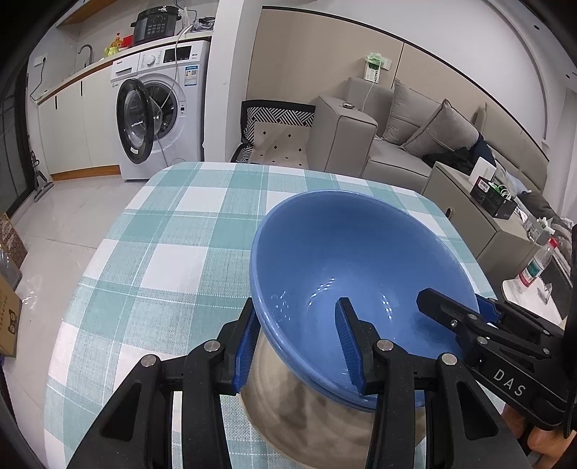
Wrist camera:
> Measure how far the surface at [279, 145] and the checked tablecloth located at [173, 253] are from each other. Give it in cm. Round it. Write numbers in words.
One hundred fifty-nine centimetres
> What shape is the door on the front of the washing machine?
The washing machine's door is round.
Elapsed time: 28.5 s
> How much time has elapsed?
The elapsed time is 28.5 seconds.
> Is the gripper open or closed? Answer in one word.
Open
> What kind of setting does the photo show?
It shows the inside of a home, with a table in front and a seating area behind it.
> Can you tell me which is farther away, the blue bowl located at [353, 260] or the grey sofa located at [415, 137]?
The grey sofa
